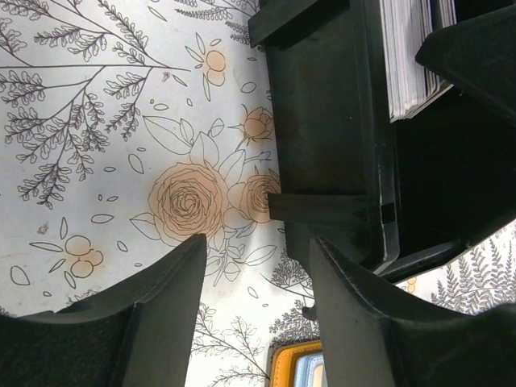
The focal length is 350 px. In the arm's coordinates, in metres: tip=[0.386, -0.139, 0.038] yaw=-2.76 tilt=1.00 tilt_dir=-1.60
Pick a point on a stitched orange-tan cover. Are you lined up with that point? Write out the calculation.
Stitched orange-tan cover: at (286, 356)
Spot straight below the gripper: (225, 234)
Offset right in the image ~ 0.035 m
Offset up in the image ~ -0.069 m
Image right, in the arm's axes = (cos(yaw), sin(yaw)) = (cos(-2.76), sin(-2.76)) = (-0.928, -0.372)
Image up, in the arm's axes = (-sin(yaw), cos(yaw)) = (0.372, -0.928)
Move = offset right * image right + offset up * image up = 0.035 * (-0.928, -0.372) + (-0.069) * (0.372, -0.928) = (-0.058, 0.051) m
New position = tip + move = (0.386, -0.139) + (-0.058, 0.051) = (0.328, -0.088) m
Distance to move = sqrt((-0.058)**2 + 0.051**2) = 0.077 m
Lined up (within 0.02 m)? 0.077 >= 0.02, so no
